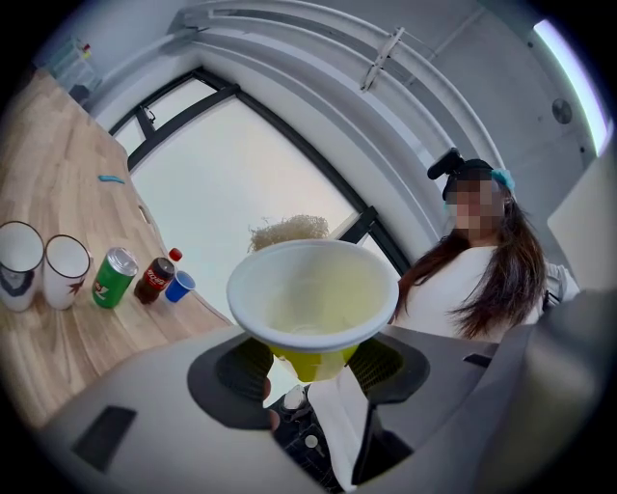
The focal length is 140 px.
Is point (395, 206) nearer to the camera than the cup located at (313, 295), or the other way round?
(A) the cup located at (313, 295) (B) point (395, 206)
(A) the cup located at (313, 295)
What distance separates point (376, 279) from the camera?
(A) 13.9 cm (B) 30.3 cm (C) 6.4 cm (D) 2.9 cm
(C) 6.4 cm
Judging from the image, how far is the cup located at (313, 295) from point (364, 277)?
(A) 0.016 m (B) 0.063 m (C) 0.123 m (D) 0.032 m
(D) 0.032 m
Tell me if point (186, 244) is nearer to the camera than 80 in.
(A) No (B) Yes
(B) Yes
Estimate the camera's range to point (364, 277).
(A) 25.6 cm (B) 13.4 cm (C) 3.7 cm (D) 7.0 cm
(D) 7.0 cm
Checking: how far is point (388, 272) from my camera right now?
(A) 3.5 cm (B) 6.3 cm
(B) 6.3 cm
